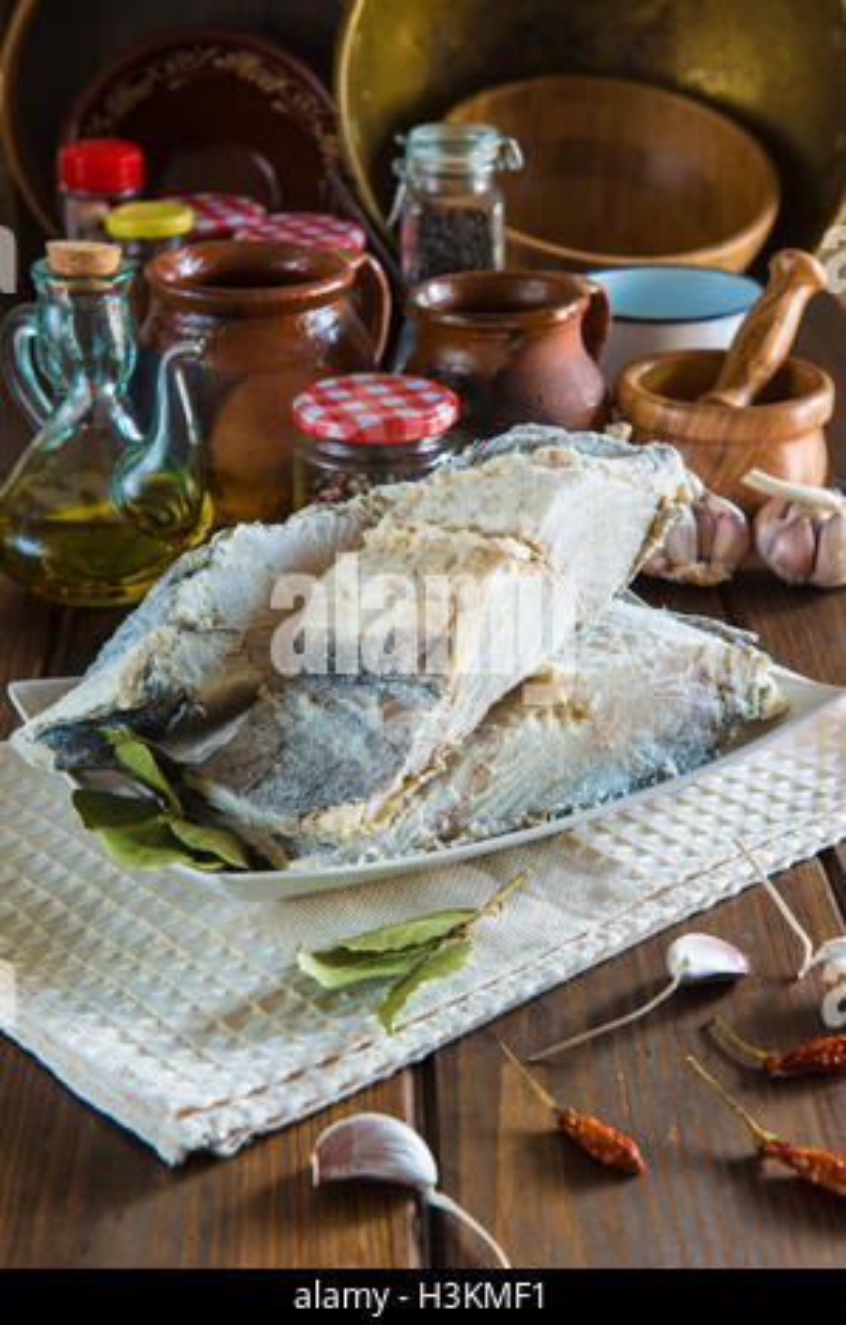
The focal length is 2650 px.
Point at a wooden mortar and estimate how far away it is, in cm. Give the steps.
Location: (740, 396)
Edge pixels: (686, 460), (822, 269)
Apparent size = sqrt((822 - 686)^2 + (460 - 269)^2) = 234 px
Actual size: about 9.9 cm
Distance = focal length * actual size / apparent size = 2650 * 9.9 / 234 = 112.1 cm
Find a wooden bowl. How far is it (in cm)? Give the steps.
Location: (627, 176)
Edge pixels: (446, 116), (776, 212)
Apparent size = sqrt((776 - 446)^2 + (212 - 116)^2) = 344 px
Actual size: about 18.8 cm
Distance = focal length * actual size / apparent size = 2650 * 18.8 / 344 = 144.8 cm
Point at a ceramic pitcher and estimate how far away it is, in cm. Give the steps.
Location: (514, 348)
Edge pixels: (413, 317), (602, 376)
Apparent size = sqrt((602 - 413)^2 + (376 - 317)^2) = 198 px
Actual size: about 8.3 cm
Distance = focal length * actual size / apparent size = 2650 * 8.3 / 198 = 111.1 cm
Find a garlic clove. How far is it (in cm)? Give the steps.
Location: (390, 1165)
Edge pixels: (325, 1129), (509, 1261)
Apparent size = sqrt((509 - 325)^2 + (1261 - 1129)^2) = 226 px
Actual size: about 6.6 cm
Distance = focal length * actual size / apparent size = 2650 * 6.6 / 226 = 77.4 cm
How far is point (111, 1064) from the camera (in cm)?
80.7
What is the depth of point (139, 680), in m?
0.89
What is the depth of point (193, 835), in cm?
85.1
